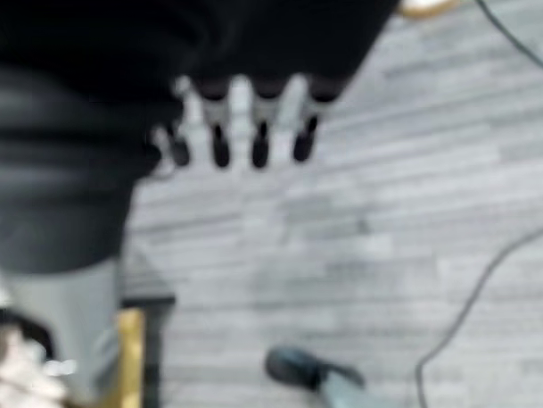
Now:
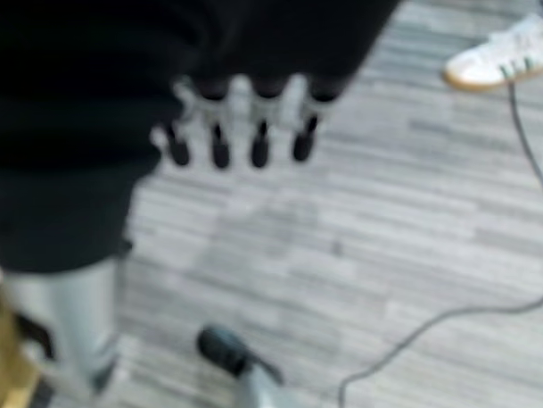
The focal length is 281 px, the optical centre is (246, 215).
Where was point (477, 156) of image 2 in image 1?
[469, 76]
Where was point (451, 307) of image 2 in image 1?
[506, 241]
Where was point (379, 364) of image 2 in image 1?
[454, 327]
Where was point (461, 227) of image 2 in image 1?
[482, 155]
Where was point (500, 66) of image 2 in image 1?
out of view
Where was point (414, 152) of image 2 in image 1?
[401, 100]
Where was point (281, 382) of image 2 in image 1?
[361, 381]
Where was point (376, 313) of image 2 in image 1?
[430, 277]
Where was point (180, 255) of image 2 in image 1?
[219, 293]
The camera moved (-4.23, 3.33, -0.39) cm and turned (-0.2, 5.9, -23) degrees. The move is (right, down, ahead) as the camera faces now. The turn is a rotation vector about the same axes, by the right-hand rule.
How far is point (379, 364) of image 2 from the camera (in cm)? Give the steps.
Same point in image 1: (454, 327)
Lens distortion: small
Without the rotation = (454, 327) rotated by (0.2, -5.9, 23) degrees = (358, 382)
Parallax in x = 358 - 379 = -21 px
Pixels from centre = 358 - 246 = 112 px
Depth = (focal length · move right - pixels from centre · move ahead) / parallax = (281 · (-4.23) - 112 · (-0.39)) / (-21) = (-1188.63 - (-43.68)) / (-21) = -1144.95 / (-21) = 54.5 cm
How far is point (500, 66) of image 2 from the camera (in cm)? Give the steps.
Same point in image 1: out of view, so can't triangulate
Estimated depth ≈ 64.7 cm
